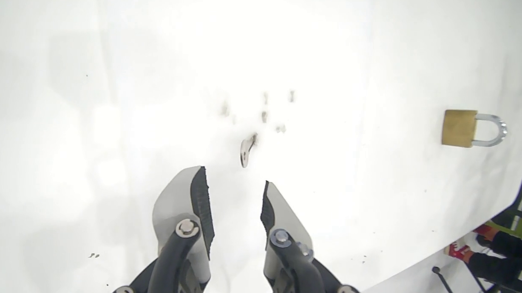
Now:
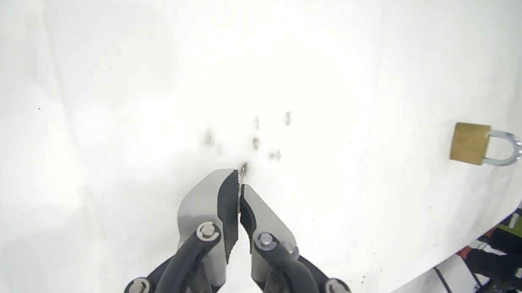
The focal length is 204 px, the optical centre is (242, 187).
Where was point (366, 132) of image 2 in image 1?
[361, 112]
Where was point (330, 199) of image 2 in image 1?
[330, 174]
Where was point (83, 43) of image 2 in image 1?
[126, 23]
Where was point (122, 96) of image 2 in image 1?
[155, 68]
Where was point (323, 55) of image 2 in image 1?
[321, 42]
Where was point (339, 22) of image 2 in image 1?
[334, 14]
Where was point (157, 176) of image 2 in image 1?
[180, 140]
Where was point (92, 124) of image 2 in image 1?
[129, 91]
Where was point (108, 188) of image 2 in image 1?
[138, 149]
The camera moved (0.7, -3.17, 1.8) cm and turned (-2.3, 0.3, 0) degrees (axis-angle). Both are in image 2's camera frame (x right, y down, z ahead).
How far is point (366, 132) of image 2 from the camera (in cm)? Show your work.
Match in image 1: (361, 112)
Lens distortion: small
With the camera's turn undone = (361, 112) rotated by (2.3, -0.3, 0) degrees = (361, 103)
Shift in y = 103 - 132 = -29 px
Pixels from centre = 103 - 187 = -84 px
Depth = (focal length * move down - pixels from centre * move ahead) / shift = (204 * (-3.17) - (-84) * 1.8) / (-29) = (-646.68 - (-151.2)) / (-29) = -495.48 / (-29) = 17.1 cm
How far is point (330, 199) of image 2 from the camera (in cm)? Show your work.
Match in image 1: (330, 174)
Lens distortion: small
With the camera's turn undone = (330, 174) rotated by (2.3, -0.3, 0) degrees = (329, 166)
Shift in y = 166 - 199 = -33 px
Pixels from centre = 166 - 187 = -21 px
Depth = (focal length * move down - pixels from centre * move ahead) / shift = (204 * (-3.17) - (-21) * 1.8) / (-33) = (-646.68 - (-37.8)) / (-33) = -608.88 / (-33) = 18.5 cm
